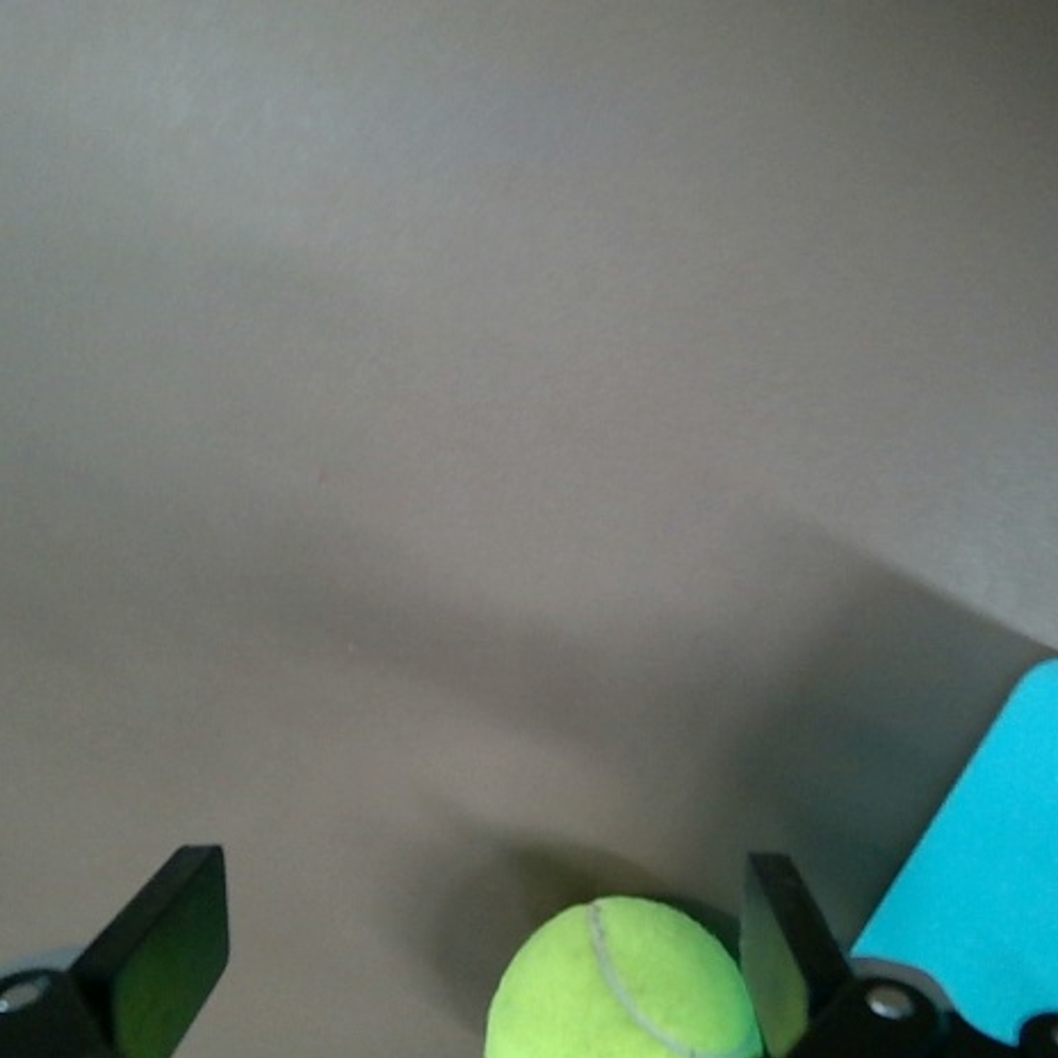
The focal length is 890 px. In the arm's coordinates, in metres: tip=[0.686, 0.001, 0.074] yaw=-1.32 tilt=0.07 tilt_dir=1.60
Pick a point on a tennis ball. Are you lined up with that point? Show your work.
Tennis ball: pixel (623, 997)
Going straight down, the gripper lands at: (526, 741)
Offset right in the image ≈ 0.024 m
Offset up in the image ≈ -0.038 m
Image right, in the arm's axes = (cos(yaw), sin(yaw)) = (cos(-1.32), sin(-1.32)) = (0.248, -0.969)
Image up, in the arm's axes = (-sin(yaw), cos(yaw)) = (0.969, 0.248)
Move = offset right × image right + offset up × image up = 0.024 × (0.248, -0.969) + (-0.038) × (0.969, 0.248) = (-0.031, -0.033) m
Goal = tip + move = (0.686, 0.001) + (-0.031, -0.033) = (0.655, -0.032) m
Distance to move = √((-0.031)² + (-0.033)²) = 0.045 m
Lined up (within 0.02 m)? 0.045 ≥ 0.02, so no
